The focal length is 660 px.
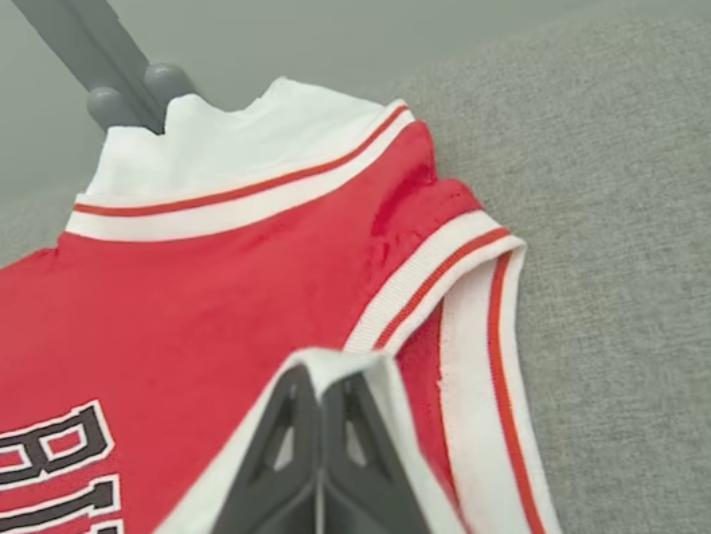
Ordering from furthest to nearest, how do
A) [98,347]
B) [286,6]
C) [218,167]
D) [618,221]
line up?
1. [286,6]
2. [218,167]
3. [98,347]
4. [618,221]

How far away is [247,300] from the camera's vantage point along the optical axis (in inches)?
8.82

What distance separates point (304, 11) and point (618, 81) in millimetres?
410

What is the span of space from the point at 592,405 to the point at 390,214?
0.287 ft

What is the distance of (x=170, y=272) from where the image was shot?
0.25 metres

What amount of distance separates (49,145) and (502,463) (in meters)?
0.65

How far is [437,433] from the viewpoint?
0.18 m

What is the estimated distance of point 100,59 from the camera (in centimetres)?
61.8

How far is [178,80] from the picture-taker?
634 mm

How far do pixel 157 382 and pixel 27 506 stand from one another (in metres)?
0.06

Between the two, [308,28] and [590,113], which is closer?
[590,113]

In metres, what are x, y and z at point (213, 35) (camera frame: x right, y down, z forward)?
(-0.130, -0.208, 0.609)

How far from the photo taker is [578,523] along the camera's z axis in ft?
0.52

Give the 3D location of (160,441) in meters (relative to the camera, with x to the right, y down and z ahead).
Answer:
(-0.062, 0.055, 0.201)

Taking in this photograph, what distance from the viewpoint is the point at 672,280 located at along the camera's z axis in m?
0.19

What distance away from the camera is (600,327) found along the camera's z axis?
18.7 centimetres

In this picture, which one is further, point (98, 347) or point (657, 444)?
point (98, 347)

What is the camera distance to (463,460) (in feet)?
0.56

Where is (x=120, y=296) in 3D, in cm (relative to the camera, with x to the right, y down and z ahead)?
(-9.2, 1.2, 25.1)

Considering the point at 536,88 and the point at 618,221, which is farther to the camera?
the point at 536,88

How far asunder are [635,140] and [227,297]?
14.4 centimetres

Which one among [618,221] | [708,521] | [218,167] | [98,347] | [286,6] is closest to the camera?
[708,521]

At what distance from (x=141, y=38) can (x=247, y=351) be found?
0.48 meters
